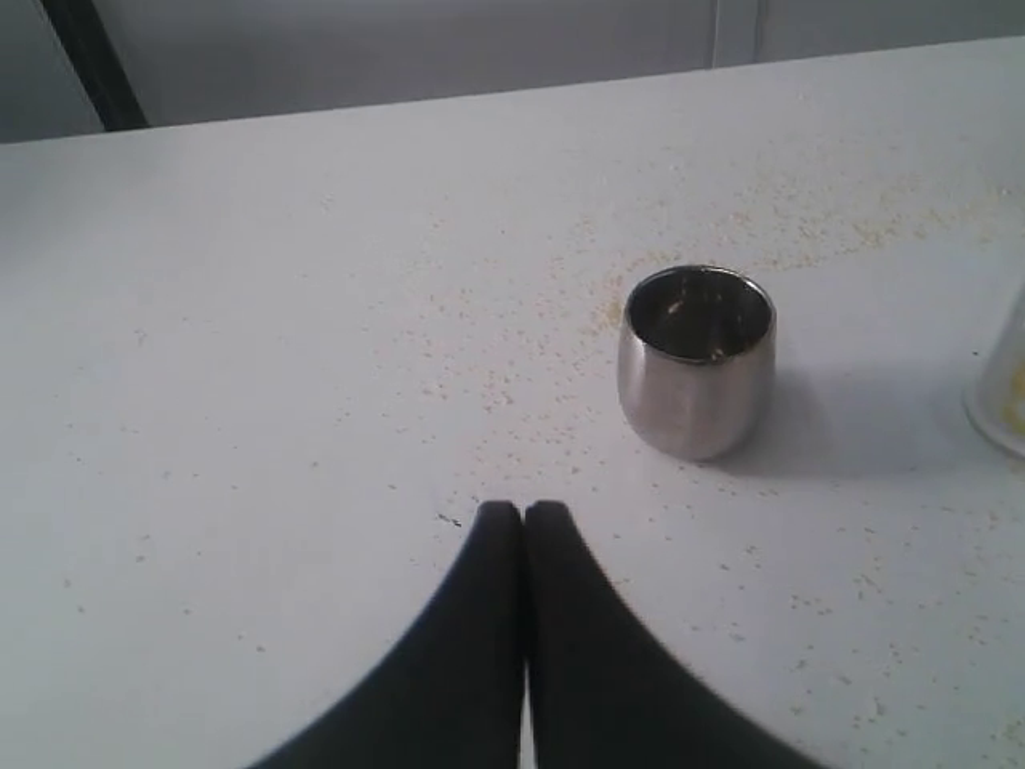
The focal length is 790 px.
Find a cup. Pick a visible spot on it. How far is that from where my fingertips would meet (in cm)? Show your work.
Where the fingertips would meet: at (521, 559), depth ~ 12.0 cm
Cup: at (695, 375), depth ~ 34.2 cm
Ahead = object depth - fingertip depth = 34.2 - 12.0 = 22.2 cm
Right of the fingertips ~ 7.9 cm
Down from the fingertips ~ -2.1 cm
Distance = sqrt(ahead**2 + right**2 + down**2) = sqrt(22.2**2 + 7.9**2 + (-2.1)**2) = 23.7 cm
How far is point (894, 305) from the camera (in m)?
0.454
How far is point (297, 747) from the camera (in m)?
0.062
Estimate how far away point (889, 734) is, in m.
0.291
